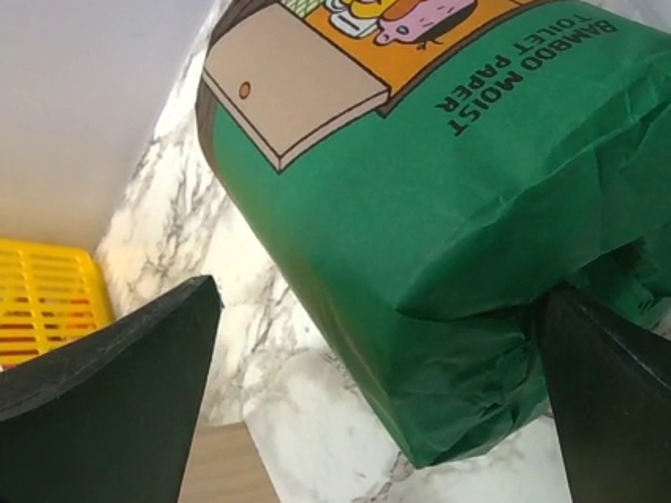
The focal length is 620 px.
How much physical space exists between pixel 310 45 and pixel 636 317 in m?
0.11

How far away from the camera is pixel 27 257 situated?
600 mm

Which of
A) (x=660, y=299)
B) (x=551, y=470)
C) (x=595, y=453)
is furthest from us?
(x=551, y=470)

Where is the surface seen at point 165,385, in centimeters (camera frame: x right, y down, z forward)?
(-3.1, 2.4, 12.0)

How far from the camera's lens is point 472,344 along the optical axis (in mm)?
120

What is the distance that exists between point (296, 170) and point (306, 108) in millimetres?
15

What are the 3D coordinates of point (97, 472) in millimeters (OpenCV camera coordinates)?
(-34, 31, 95)

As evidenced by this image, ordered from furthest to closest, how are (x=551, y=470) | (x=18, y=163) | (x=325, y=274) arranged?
1. (x=18, y=163)
2. (x=551, y=470)
3. (x=325, y=274)

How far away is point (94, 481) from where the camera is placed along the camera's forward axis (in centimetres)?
9.4

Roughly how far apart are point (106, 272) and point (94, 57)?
229 millimetres

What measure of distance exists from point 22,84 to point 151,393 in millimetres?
437

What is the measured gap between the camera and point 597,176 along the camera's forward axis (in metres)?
0.10

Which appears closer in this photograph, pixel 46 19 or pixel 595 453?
pixel 595 453

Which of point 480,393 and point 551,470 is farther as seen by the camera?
point 551,470

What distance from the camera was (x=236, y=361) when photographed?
408mm

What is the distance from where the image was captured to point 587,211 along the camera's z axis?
10.9cm

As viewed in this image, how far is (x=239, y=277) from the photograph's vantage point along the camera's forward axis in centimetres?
40.5

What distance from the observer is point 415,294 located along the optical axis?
106 mm

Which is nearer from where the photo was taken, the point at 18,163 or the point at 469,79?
the point at 469,79

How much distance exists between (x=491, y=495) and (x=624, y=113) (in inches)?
7.12

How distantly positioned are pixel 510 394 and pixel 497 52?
0.252ft

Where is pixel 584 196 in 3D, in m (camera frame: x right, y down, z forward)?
(0.044, -0.010, 0.106)

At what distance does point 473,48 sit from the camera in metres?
0.12
